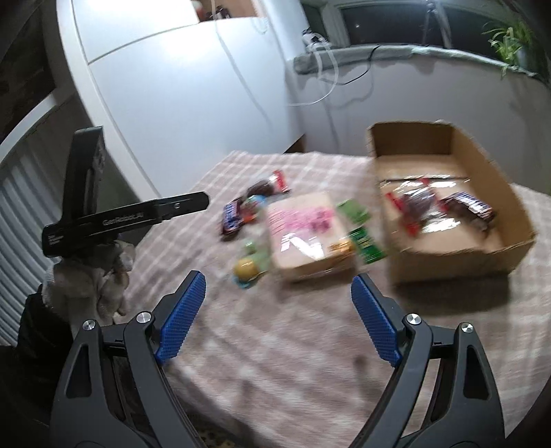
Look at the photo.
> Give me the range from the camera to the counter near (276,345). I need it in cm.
Around 16.6 cm.
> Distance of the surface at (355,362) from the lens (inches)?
Around 5.2 in.
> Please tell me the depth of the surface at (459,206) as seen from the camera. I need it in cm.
Around 18.2 cm.
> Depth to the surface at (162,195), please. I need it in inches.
Around 16.4 in.
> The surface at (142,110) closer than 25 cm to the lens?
No.
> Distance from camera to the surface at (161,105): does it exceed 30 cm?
Yes.
